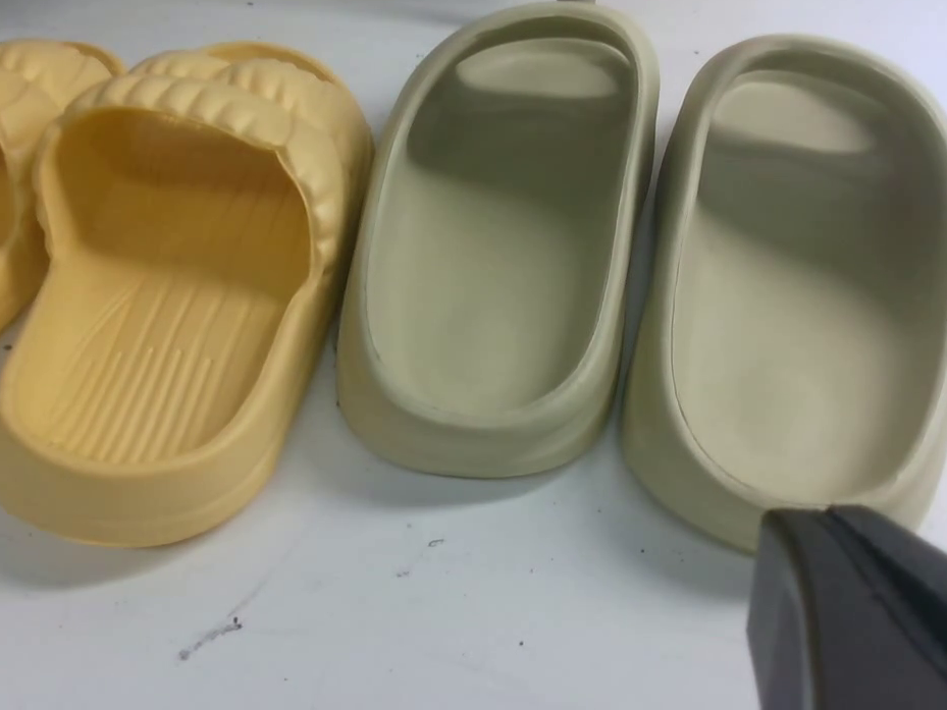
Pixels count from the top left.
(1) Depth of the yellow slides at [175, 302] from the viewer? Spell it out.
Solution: thirty-one centimetres
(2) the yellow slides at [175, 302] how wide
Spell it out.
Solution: nine centimetres
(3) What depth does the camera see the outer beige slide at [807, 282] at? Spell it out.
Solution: thirty centimetres
